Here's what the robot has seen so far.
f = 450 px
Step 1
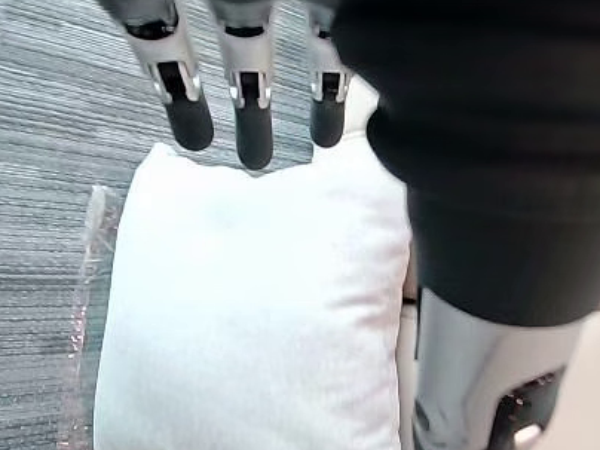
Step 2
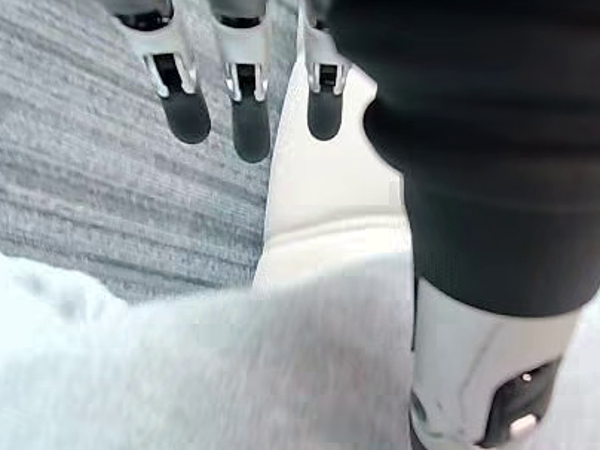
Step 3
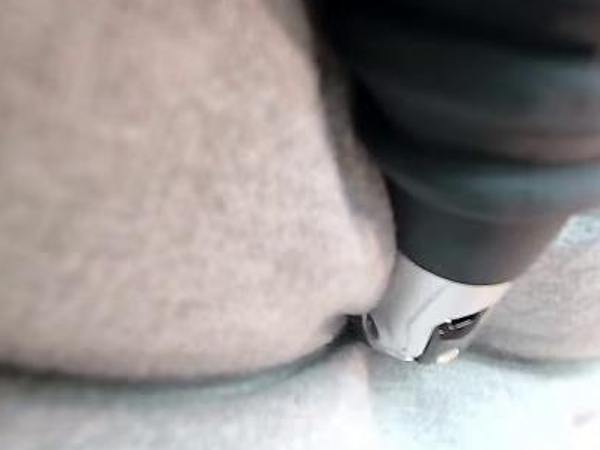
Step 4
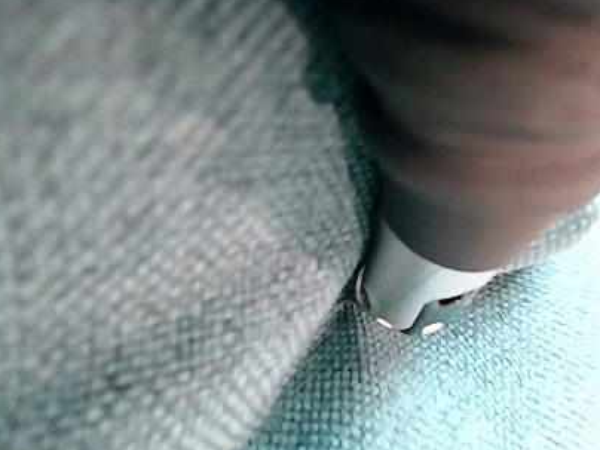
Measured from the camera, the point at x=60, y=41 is fifty-seven millimetres away.
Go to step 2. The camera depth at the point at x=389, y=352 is one hundred twenty millimetres.
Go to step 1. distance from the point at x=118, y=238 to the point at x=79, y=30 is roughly two hundred sixty-six millimetres
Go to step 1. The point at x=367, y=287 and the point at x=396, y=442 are one hundred twenty-three millimetres apart.
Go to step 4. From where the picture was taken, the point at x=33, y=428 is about sixty-seven millimetres away.
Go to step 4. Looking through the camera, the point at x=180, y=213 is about seventy-one millimetres away.
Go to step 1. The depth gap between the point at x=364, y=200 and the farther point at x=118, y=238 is one hundred eighty-two millimetres.
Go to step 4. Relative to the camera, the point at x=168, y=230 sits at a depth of seventy-one millimetres.
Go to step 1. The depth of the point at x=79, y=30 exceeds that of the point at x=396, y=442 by two hundred forty-five millimetres.
